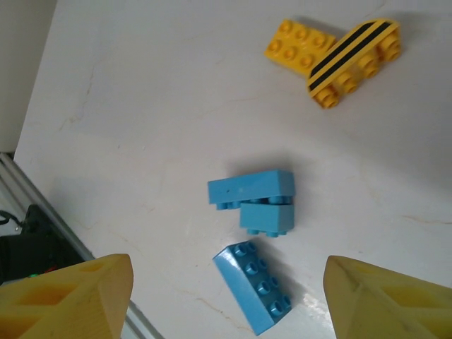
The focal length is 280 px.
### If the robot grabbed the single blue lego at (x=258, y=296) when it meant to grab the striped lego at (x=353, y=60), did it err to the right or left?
left

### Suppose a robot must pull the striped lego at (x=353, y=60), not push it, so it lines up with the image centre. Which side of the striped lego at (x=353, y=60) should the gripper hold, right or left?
left

